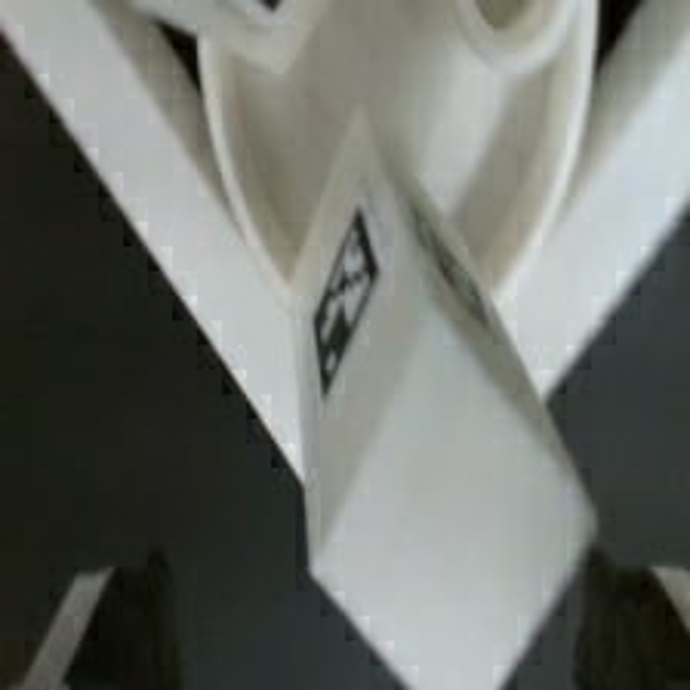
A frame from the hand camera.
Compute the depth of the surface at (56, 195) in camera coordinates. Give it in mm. Around 166 millimeters
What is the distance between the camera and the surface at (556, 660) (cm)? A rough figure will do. Around 20 centimeters
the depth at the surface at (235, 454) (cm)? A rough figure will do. Around 19 centimeters
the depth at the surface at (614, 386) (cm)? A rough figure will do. Around 17 centimeters
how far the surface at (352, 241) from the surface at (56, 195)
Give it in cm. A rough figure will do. Around 12 centimeters
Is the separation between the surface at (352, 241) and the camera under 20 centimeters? Yes
